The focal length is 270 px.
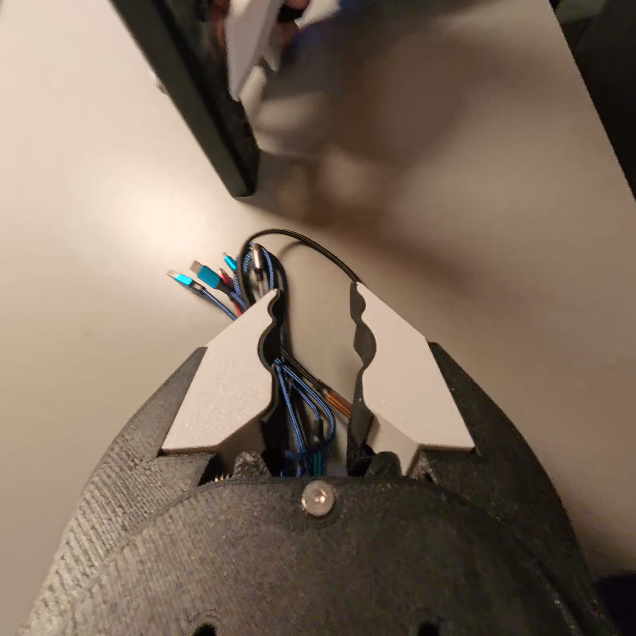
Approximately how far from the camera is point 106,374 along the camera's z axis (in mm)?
198

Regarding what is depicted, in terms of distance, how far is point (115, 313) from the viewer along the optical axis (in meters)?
0.209

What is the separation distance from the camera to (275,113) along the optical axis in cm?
23.9

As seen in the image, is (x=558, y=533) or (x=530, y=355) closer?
(x=558, y=533)

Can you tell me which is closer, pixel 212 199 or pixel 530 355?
pixel 530 355

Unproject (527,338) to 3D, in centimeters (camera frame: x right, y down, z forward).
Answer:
(13.7, 1.3, 17.4)

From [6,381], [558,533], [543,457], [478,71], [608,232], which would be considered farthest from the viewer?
[478,71]

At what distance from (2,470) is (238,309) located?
0.201 m

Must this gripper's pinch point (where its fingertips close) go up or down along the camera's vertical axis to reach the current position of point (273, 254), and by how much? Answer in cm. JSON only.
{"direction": "up", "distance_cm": 3.4}

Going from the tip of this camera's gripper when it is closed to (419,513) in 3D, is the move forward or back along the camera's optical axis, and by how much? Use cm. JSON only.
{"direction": "back", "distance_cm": 10.4}

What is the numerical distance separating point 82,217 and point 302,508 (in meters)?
0.301

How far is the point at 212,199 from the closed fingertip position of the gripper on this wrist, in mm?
142

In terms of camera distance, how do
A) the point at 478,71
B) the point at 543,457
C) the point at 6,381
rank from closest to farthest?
the point at 543,457, the point at 6,381, the point at 478,71

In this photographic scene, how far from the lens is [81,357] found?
0.666 ft

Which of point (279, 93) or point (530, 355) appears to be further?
point (279, 93)

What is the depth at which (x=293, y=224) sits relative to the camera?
0.212m

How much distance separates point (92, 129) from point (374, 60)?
0.273 meters

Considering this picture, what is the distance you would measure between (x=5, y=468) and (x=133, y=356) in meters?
0.115

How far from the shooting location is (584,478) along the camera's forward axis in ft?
0.505

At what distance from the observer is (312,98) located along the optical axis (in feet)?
0.784

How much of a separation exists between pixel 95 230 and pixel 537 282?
0.348 metres

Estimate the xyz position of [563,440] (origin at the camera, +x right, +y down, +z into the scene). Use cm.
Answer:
(14.7, 7.3, 15.9)

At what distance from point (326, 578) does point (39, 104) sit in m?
0.449

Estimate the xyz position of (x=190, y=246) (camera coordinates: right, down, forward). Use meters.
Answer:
(-0.104, -0.058, 0.217)

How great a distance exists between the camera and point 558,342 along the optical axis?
17.2 cm

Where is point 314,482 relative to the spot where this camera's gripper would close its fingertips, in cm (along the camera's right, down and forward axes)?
(-0.1, 4.9, -9.9)

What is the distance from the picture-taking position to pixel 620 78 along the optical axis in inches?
8.44
